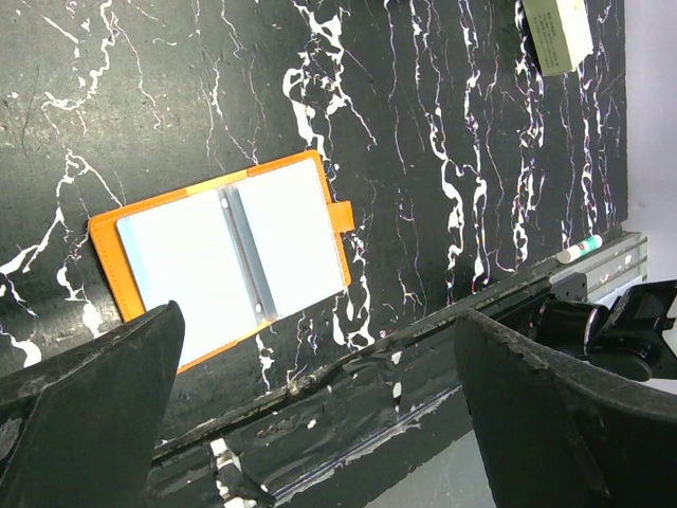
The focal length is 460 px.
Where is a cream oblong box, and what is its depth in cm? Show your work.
Position in the image: (556, 32)
Edges: (532, 39), (588, 27)
Apparent span = √((588 - 532)² + (39 - 27)²) = 57 px
Actual span ≈ 5.7 cm
Depth = focal length · actual span / apparent span = 460 · 5.7 / 57 = 46.0 cm
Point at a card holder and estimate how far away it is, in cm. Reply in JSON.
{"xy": [220, 249], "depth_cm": 28.1}
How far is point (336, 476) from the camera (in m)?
0.364
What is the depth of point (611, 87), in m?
0.583
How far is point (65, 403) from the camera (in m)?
0.082
